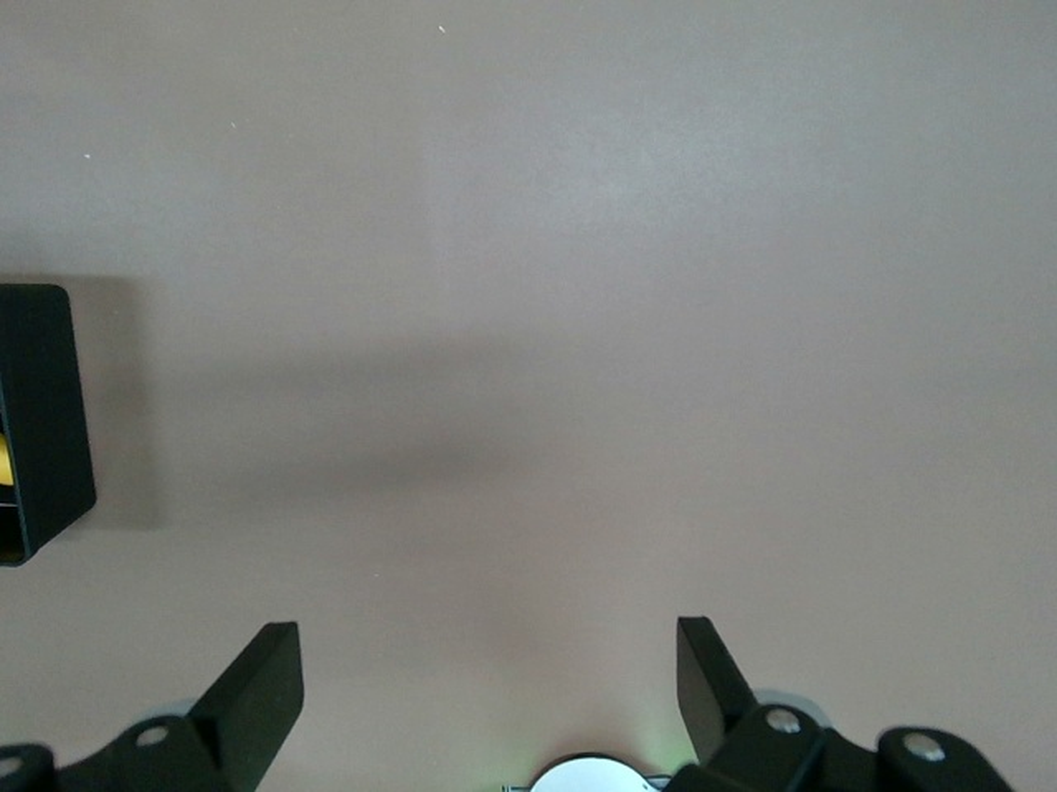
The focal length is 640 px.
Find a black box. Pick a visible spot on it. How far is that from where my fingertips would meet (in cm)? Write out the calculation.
Where the fingertips would meet: at (490, 631), depth ≈ 16.4 cm
Black box: at (45, 485), depth ≈ 55.3 cm
Forward = object depth - fingertip depth = 55.3 - 16.4 = 38.9 cm
Right of the fingertips ≈ -41.5 cm
Down from the fingertips ≈ 1.7 cm
Straight-line distance = sqrt(forward^2 + right^2 + down^2) = sqrt(38.9^2 + (-41.5)^2 + 1.7^2) = 56.9 cm
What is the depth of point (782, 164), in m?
0.556
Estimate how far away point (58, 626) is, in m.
0.675
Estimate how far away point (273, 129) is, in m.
0.555
